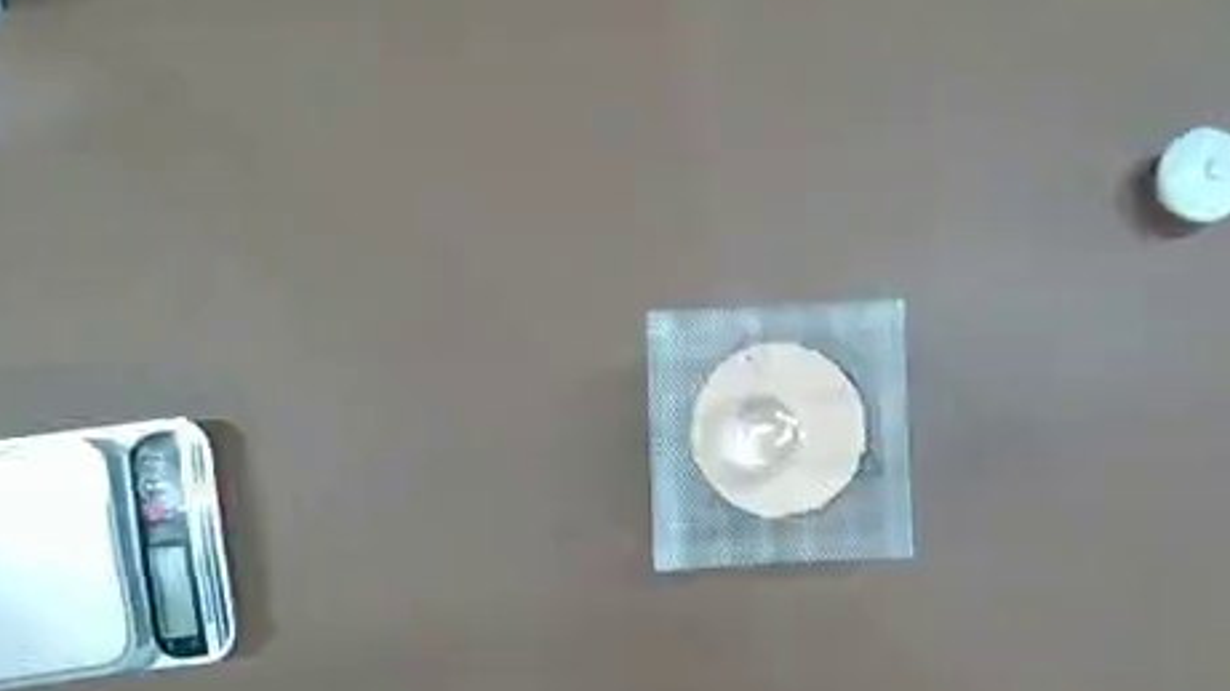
Interpolating halfway from the balance located at (65, 550) toward the round tan disc located at (777, 417), is the new point to the right or left of where you started?
right
If a gradient fades the image to black at its top edge, which of the balance located at (65, 550) or the round tan disc located at (777, 417) would be dimmed more?
the round tan disc
If the photo were rotated 180 degrees, which side of the balance located at (65, 550) would the round tan disc located at (777, 417) be on, right or left?
left
Rotating the picture 90 degrees counterclockwise, which would sit farther left, the balance located at (65, 550) or the round tan disc located at (777, 417)?
the round tan disc
